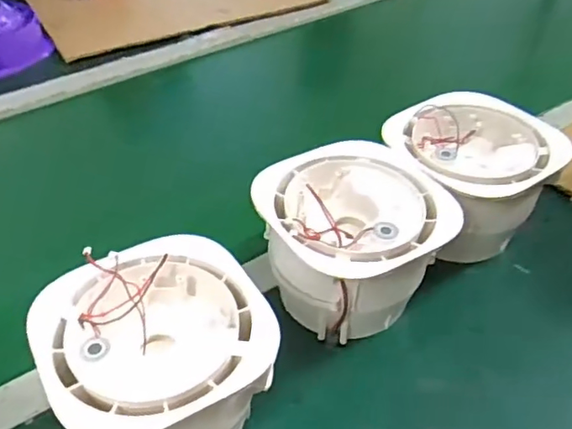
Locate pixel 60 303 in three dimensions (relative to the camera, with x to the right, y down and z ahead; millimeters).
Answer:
(-146, 58, 366)

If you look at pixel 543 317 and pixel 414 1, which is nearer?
pixel 543 317

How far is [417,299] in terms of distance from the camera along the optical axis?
0.499 meters

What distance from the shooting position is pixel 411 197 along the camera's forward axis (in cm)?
45.2

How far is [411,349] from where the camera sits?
0.465 m

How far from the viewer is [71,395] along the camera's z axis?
318mm

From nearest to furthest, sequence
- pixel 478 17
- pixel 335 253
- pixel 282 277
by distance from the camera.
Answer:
pixel 335 253 → pixel 282 277 → pixel 478 17

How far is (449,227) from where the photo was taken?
425 mm

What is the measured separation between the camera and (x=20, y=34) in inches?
31.67

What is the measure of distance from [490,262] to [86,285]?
0.356 metres

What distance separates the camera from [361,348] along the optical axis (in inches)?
17.85

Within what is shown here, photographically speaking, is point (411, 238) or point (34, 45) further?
point (34, 45)

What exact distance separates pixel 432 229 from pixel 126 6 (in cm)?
74.8

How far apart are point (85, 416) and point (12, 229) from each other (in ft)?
2.866

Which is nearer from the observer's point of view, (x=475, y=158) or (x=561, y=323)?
(x=561, y=323)

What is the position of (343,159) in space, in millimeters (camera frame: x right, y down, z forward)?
(49, -45, 485)

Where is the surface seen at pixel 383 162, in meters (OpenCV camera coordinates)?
(0.081, -0.043, 0.484)

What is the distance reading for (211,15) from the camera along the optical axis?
101.8 cm

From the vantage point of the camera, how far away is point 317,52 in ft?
5.549

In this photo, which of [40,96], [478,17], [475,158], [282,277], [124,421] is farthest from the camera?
[478,17]

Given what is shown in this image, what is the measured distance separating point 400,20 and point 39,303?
4.991ft

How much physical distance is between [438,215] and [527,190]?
0.092 m

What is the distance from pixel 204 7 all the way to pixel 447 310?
2.467 ft
